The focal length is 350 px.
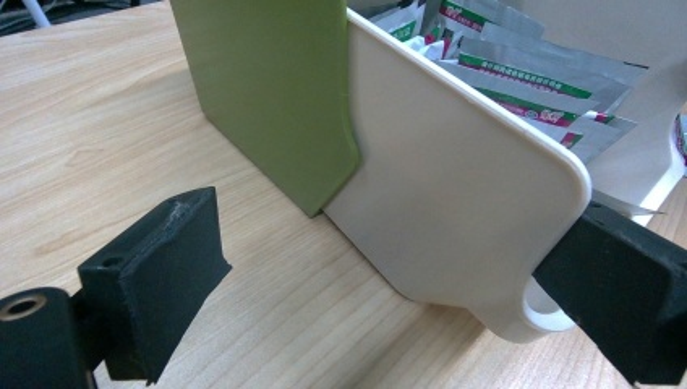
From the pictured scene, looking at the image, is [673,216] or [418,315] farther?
[673,216]

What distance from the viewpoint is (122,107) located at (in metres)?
0.25

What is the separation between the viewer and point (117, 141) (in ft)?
0.74

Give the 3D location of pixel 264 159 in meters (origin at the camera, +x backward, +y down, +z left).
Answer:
(-0.202, -0.020, 0.044)

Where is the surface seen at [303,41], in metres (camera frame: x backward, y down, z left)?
(-0.122, -0.053, 0.013)

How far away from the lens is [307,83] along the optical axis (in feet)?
0.44

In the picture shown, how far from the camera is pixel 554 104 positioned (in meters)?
0.13

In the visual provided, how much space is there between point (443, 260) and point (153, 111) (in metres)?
0.23

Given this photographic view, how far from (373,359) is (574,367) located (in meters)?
0.09

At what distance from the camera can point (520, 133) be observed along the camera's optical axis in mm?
71

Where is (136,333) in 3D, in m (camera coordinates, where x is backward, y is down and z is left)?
(-0.063, 0.025, 0.037)

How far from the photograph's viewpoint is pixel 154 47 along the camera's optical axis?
0.30m

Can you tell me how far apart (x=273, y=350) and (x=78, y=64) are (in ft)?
0.92

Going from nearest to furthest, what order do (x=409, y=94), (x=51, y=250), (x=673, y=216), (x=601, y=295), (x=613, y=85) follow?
(x=601, y=295) < (x=409, y=94) < (x=613, y=85) < (x=51, y=250) < (x=673, y=216)

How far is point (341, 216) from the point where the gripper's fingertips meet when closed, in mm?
66

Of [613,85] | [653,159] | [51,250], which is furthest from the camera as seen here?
[51,250]

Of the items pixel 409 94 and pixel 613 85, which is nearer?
pixel 409 94

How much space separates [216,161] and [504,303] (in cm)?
18.1

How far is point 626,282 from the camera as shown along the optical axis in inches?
2.46

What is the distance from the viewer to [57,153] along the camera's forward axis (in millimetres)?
216

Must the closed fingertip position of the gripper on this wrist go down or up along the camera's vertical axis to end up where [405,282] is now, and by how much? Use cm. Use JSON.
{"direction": "down", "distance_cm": 3.4}

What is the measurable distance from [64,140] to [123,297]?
221mm

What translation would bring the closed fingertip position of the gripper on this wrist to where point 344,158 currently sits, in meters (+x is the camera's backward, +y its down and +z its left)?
(-0.028, -0.021, 0.010)

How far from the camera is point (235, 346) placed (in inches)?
5.90

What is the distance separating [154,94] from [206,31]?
11.0 centimetres

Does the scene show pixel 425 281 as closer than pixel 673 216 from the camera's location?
Yes

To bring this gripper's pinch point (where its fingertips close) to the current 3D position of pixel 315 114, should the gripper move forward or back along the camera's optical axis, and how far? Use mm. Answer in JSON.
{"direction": "forward", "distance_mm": 27}
